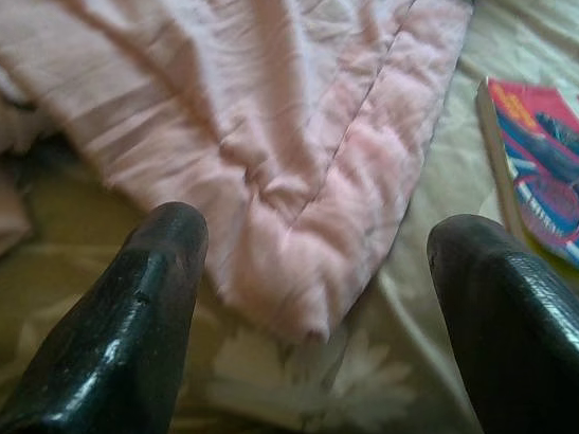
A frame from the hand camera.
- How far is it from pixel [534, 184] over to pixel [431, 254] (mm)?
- 181 mm
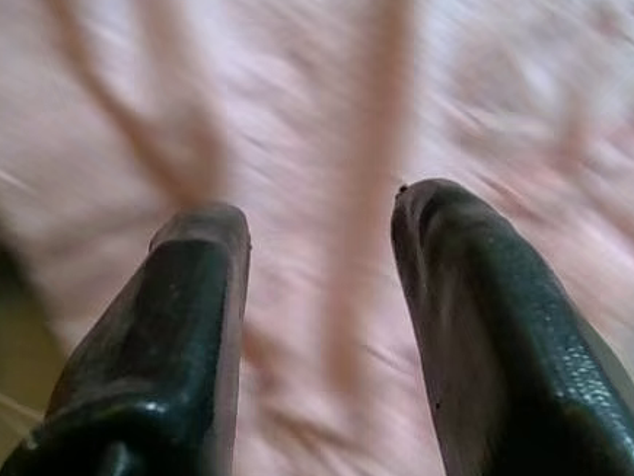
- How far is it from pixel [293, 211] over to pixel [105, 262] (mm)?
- 60 mm
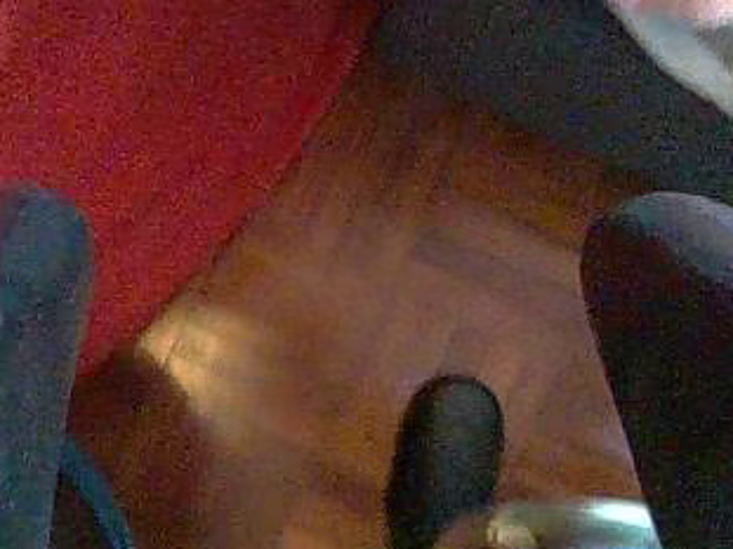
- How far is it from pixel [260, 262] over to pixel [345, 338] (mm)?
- 78 mm
